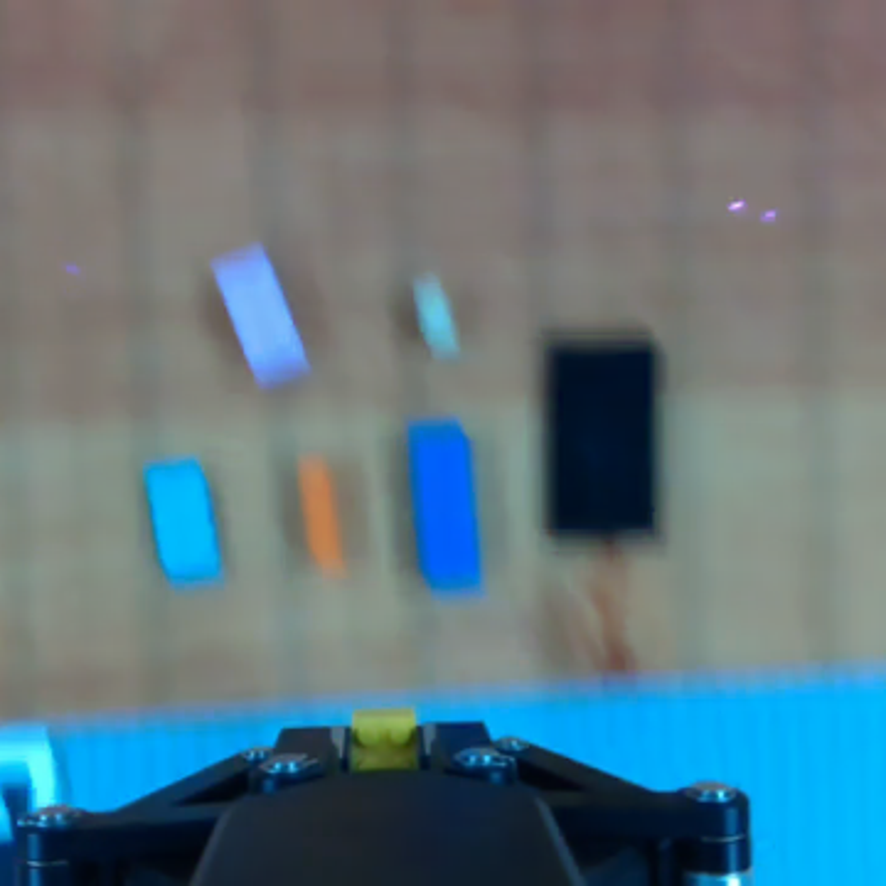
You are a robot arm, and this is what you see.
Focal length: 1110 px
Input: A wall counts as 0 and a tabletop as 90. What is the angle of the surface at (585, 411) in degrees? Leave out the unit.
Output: 88
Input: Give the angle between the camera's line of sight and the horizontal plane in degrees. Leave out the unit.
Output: 88
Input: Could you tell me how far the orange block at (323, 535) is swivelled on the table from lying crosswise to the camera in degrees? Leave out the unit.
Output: 82
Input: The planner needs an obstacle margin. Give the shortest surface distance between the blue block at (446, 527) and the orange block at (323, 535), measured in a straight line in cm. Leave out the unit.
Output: 2
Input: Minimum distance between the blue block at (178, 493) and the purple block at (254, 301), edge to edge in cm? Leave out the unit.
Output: 3
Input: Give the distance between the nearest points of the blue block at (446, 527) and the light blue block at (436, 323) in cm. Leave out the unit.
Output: 2
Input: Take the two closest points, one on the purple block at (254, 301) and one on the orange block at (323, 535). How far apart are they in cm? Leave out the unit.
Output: 2
